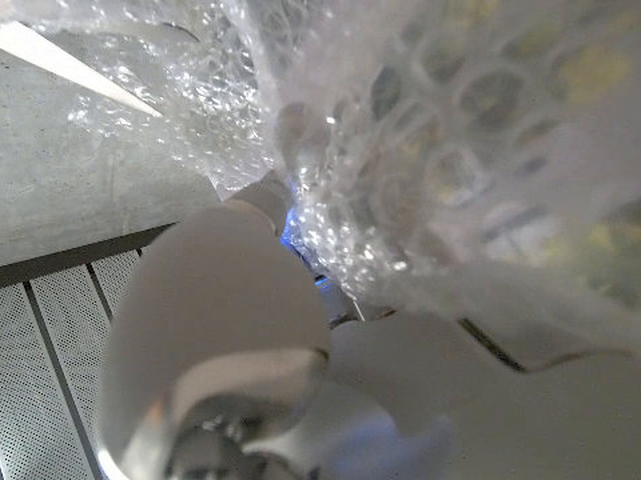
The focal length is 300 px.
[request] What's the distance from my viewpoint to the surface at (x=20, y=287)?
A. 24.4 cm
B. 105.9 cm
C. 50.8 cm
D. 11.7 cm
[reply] B. 105.9 cm
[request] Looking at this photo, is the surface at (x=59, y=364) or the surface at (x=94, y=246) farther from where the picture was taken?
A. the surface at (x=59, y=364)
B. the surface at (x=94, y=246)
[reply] B. the surface at (x=94, y=246)
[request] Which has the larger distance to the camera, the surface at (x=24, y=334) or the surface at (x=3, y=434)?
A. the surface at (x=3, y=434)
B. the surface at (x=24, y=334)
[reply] B. the surface at (x=24, y=334)
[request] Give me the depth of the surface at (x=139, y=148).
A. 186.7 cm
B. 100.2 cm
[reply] B. 100.2 cm
